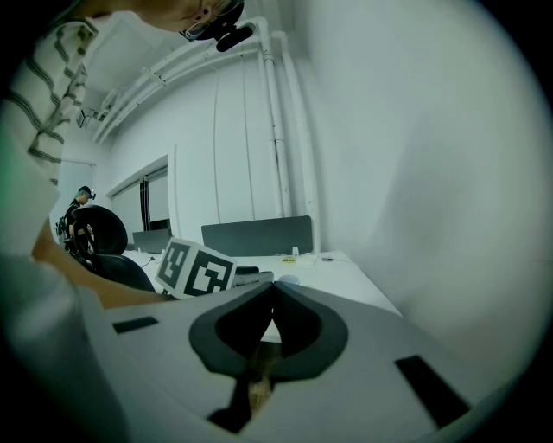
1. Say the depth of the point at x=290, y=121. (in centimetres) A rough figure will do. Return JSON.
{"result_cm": 86}
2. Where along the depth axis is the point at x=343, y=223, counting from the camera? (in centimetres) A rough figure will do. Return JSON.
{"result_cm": 87}
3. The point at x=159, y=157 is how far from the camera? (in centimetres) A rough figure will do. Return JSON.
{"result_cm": 106}
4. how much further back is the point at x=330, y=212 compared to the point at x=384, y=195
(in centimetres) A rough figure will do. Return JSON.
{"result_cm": 44}
